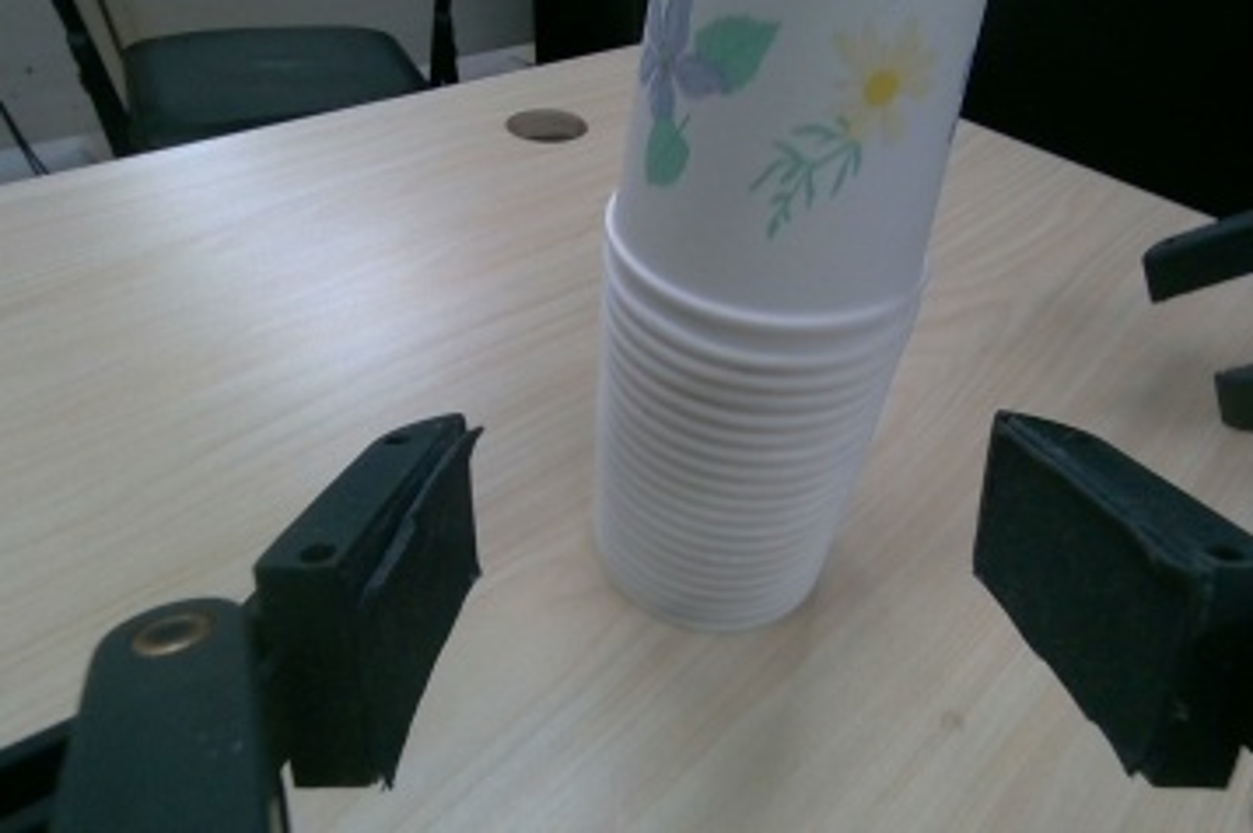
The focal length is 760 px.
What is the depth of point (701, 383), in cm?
15.9
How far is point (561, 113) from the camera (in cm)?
47.4
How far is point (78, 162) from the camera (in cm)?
128.1
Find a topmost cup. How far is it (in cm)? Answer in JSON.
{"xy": [796, 96], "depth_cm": 12.2}
